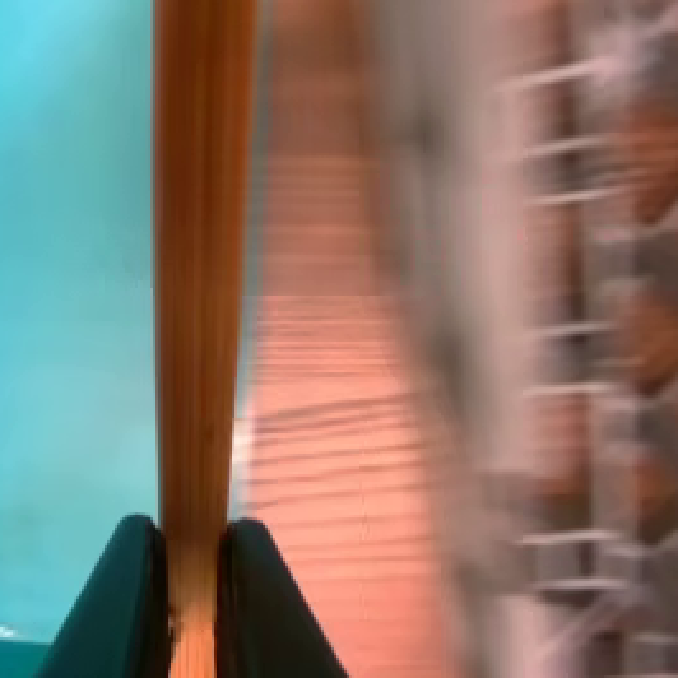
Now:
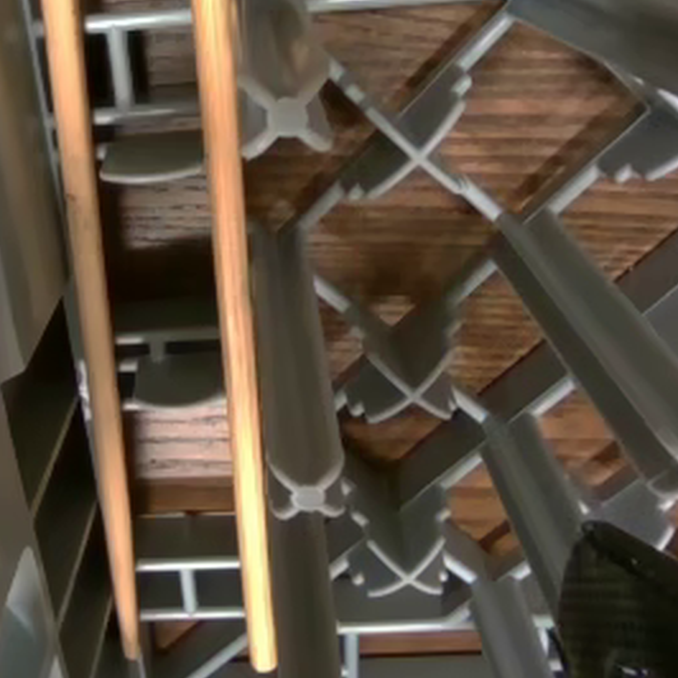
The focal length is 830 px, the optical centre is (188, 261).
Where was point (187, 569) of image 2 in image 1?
[548, 543]
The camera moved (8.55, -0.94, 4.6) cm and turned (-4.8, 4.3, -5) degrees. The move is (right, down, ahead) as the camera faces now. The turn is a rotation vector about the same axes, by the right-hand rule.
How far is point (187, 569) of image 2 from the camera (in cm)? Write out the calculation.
Same point in image 1: (548, 543)
Lens distortion: small
With the camera's turn undone = (548, 543) rotated by (4.8, -4.3, 5) degrees = (447, 487)
Parallax in x = 447 − 187 = 260 px
Pixels from centre = 447 − 188 = 259 px
Depth = (focal length × move right − pixels from centre × move ahead) / parallax = (830 × 8.55 − 259 × 4.6) / 260 = (7096.5 − 1191.4) / 260 = 5905.1 / 260 = 22.7 cm
